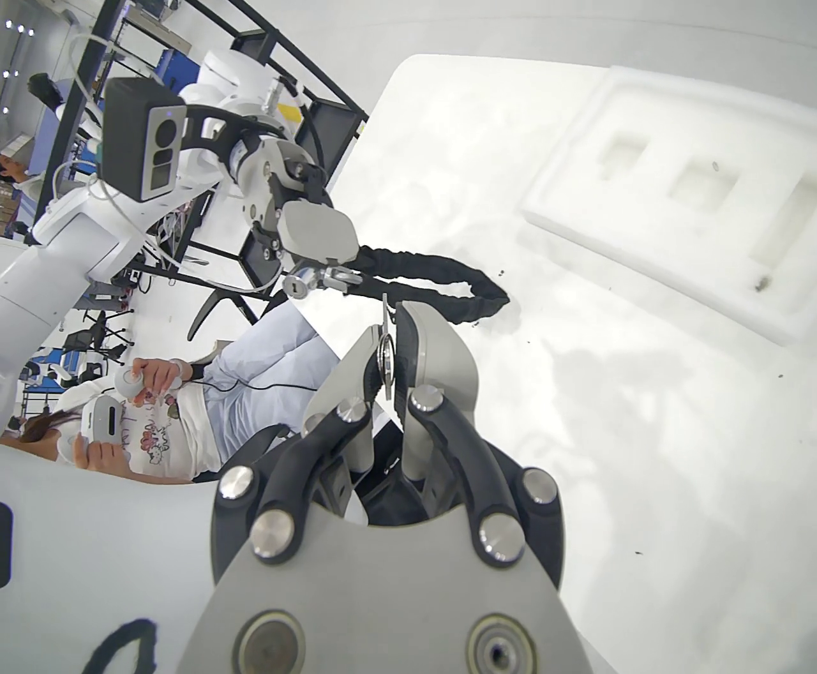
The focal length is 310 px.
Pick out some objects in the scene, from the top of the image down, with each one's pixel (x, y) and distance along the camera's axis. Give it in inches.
- black office chair: [219, 295], 38.0 in
- black office chair: [92, 339], 123.2 in

